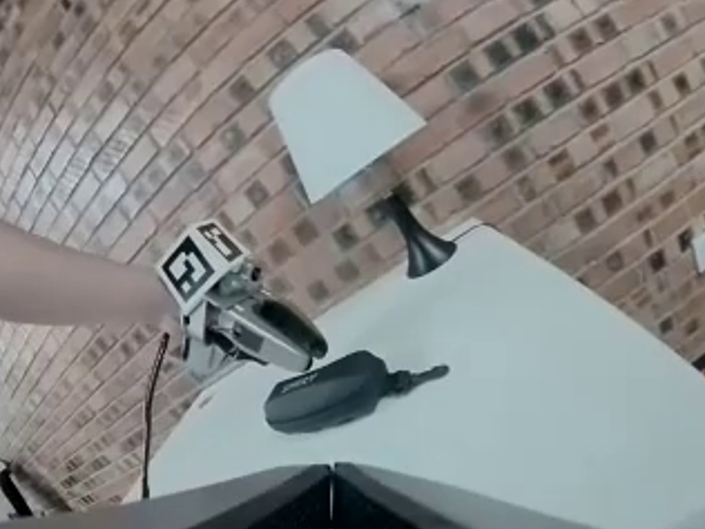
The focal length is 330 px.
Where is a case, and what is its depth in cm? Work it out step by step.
Position in the image: (333, 393)
Edges: (342, 358), (365, 414)
Apparent size = sqrt((365 - 342)^2 + (414 - 358)^2) = 61 px
True size: about 5.8 cm
Distance from the camera = focal length * true size / apparent size = 330 * 5.8 / 61 = 31.4 cm
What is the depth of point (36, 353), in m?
0.993
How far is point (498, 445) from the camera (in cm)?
19.7
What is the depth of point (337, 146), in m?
0.434
